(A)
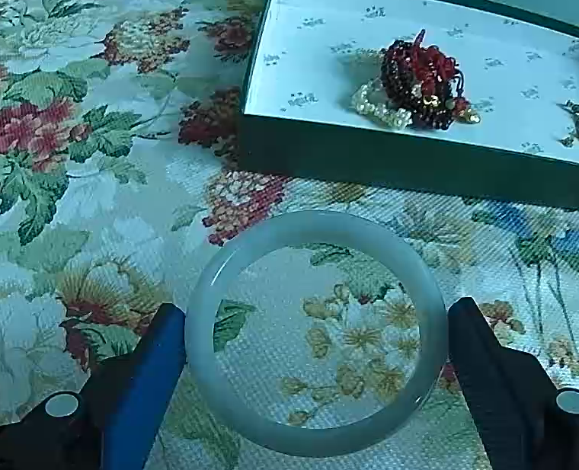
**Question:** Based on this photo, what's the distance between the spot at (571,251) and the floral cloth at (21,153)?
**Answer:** 309 millimetres

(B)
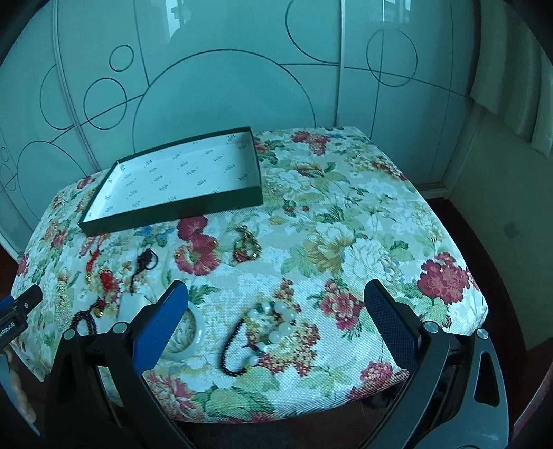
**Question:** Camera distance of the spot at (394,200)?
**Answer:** 303 millimetres

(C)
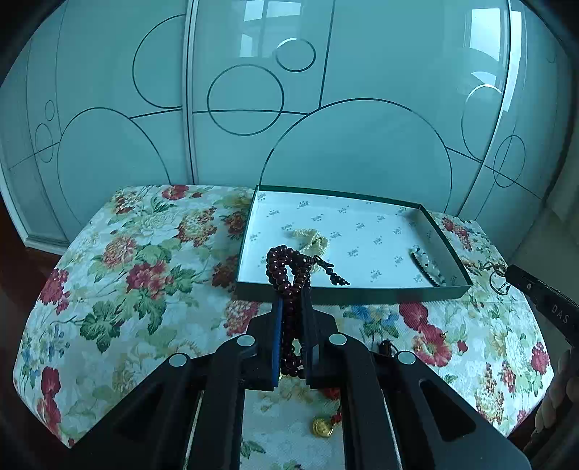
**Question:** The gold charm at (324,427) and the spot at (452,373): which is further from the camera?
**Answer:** The spot at (452,373)

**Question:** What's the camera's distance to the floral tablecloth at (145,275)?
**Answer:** 249 millimetres

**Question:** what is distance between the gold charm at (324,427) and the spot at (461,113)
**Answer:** 621 millimetres

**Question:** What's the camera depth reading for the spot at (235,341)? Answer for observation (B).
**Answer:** 180 millimetres

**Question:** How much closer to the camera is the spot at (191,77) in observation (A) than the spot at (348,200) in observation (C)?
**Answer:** 113 millimetres

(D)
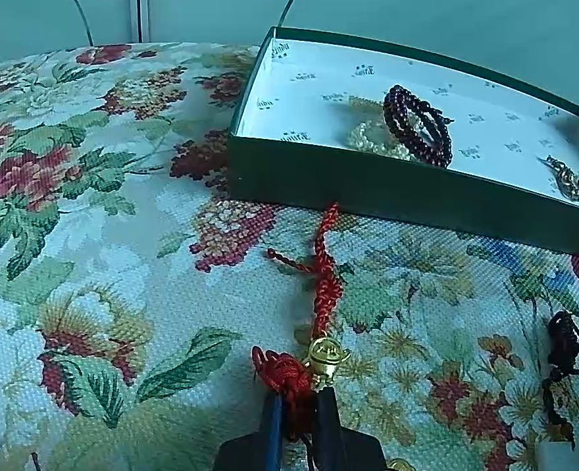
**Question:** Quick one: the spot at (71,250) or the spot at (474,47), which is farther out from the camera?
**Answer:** The spot at (474,47)

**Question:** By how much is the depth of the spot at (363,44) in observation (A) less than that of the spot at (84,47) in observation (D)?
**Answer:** 55 millimetres

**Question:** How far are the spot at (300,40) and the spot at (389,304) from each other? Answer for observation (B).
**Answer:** 529 millimetres

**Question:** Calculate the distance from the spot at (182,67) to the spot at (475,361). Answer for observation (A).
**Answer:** 264 millimetres

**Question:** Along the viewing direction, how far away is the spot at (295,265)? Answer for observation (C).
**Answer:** 139 millimetres

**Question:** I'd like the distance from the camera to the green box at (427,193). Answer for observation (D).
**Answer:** 187 millimetres

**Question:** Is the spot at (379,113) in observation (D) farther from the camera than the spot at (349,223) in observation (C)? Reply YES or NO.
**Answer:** NO

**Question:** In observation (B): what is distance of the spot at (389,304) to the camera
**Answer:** 81 millimetres

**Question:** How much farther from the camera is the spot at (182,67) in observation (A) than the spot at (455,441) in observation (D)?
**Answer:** 169 millimetres

